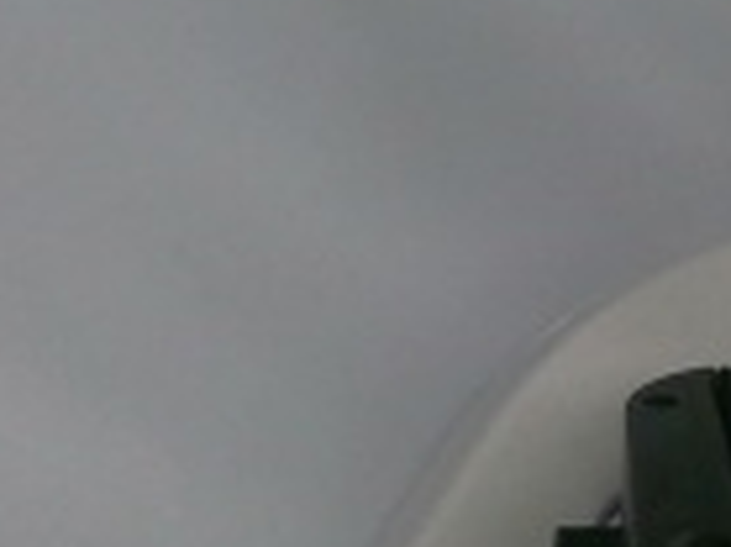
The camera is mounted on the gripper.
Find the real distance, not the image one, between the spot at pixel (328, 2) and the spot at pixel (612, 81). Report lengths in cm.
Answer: That's roughly 4 centimetres.
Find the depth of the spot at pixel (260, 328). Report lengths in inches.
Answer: It's about 5 inches away.
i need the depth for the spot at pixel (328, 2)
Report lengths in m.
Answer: 0.15 metres, roughly.
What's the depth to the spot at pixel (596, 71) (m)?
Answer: Roughly 0.15 metres.
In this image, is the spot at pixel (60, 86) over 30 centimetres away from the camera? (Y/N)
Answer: N.
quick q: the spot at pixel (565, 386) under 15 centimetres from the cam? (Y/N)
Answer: Y.
